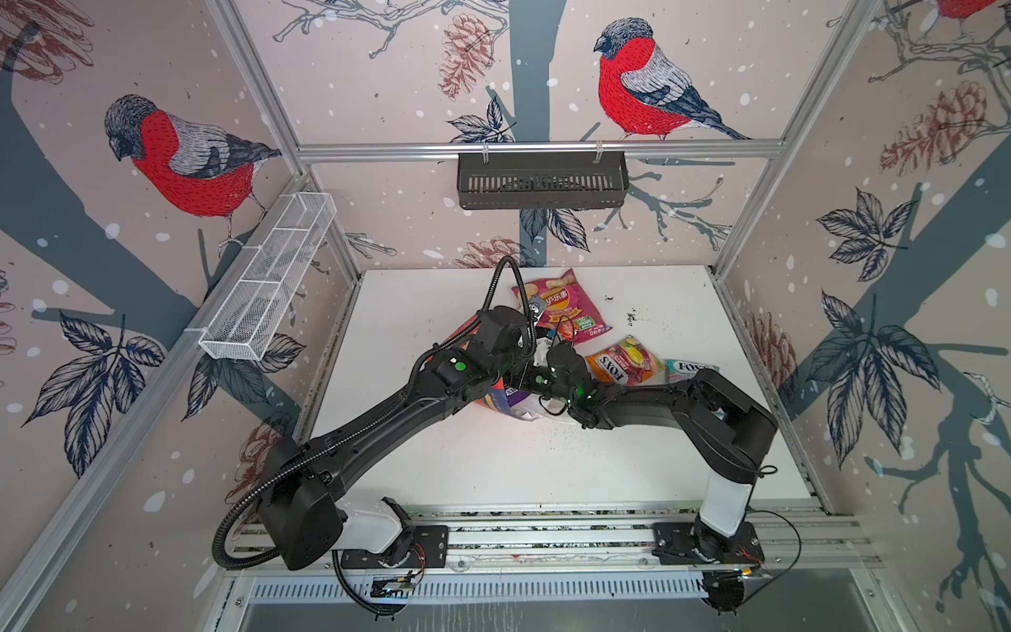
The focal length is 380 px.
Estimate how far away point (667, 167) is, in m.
1.01
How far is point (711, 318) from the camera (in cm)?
111.5
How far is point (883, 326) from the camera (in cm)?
68.6
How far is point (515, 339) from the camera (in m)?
0.59
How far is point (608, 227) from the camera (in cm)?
116.8
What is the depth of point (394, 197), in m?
1.07
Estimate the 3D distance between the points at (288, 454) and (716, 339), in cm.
104.1
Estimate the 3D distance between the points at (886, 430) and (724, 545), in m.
0.37
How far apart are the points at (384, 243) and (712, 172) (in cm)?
96.5
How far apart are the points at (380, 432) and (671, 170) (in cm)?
94.3
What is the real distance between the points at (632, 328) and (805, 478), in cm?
50.6
